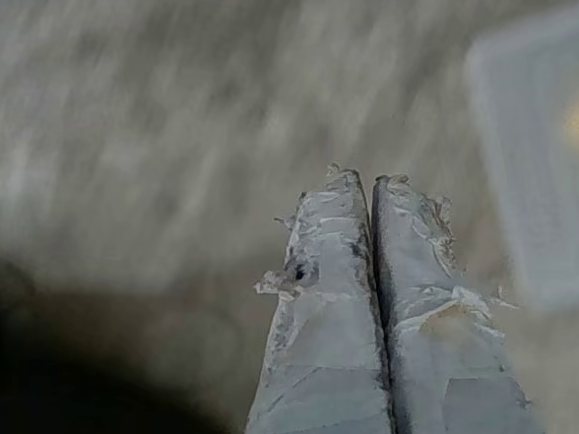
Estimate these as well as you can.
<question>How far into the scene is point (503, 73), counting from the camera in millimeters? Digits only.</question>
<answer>405</answer>
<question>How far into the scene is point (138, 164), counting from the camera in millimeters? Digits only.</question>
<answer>500</answer>
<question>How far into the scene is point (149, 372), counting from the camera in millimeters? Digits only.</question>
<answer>580</answer>
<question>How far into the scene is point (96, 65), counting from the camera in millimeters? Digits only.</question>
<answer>472</answer>
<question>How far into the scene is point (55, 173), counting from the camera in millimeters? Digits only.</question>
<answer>510</answer>
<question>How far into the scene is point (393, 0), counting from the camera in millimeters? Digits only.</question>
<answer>435</answer>
